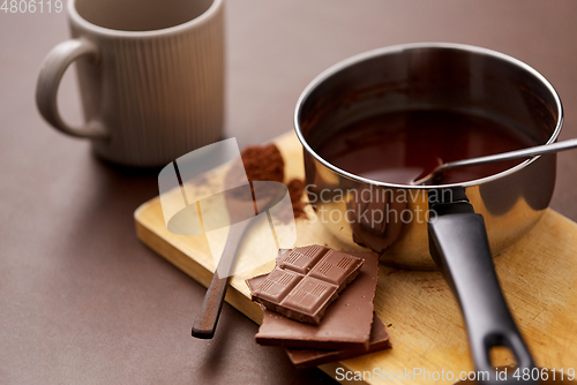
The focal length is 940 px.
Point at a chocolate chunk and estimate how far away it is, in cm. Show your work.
Position in the image: (335, 319)
Opposite edges: (260, 344), (374, 294)
Size in pixels = sqrt((374 - 260)^2 + (344 - 294)^2) = 124 px
Real size: about 7.1 cm
Depth = focal length * real size / size in pixels = 940 * 7.1 / 124 = 53.8 cm
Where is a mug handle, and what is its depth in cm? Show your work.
Position in the image: (53, 83)
Opposite edges: (60, 43), (70, 135)
Size in pixels = sqrt((70 - 60)^2 + (135 - 43)^2) = 93 px
Real size: about 6.2 cm
Depth = focal length * real size / size in pixels = 940 * 6.2 / 93 = 62.7 cm
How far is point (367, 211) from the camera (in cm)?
55.0
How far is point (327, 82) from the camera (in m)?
0.618
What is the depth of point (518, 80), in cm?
60.9
